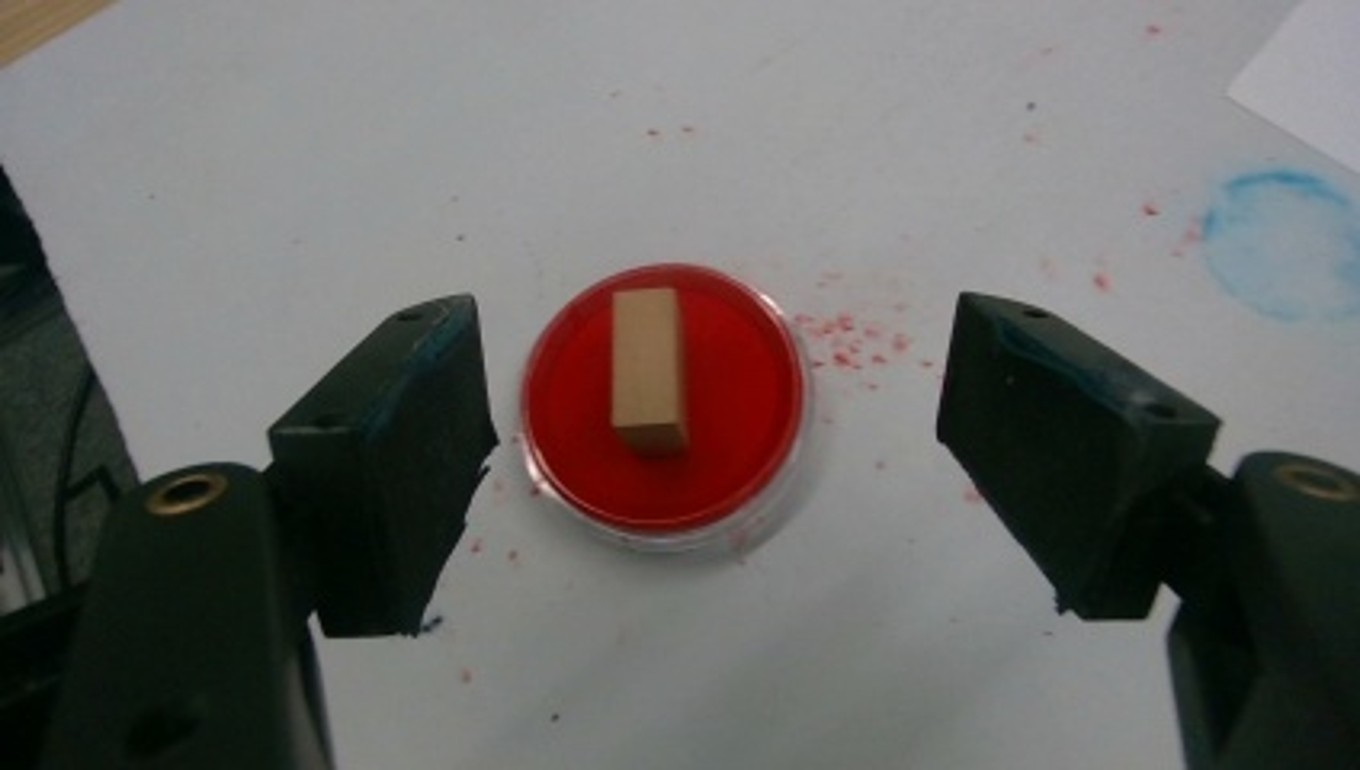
Quick check: width of the small tan wooden block seen at <646, 370>?
Around 1.7 cm across.
what length is the small tan wooden block seen at <646, 370>
I'd put the small tan wooden block seen at <646, 370> at 4.0 cm.
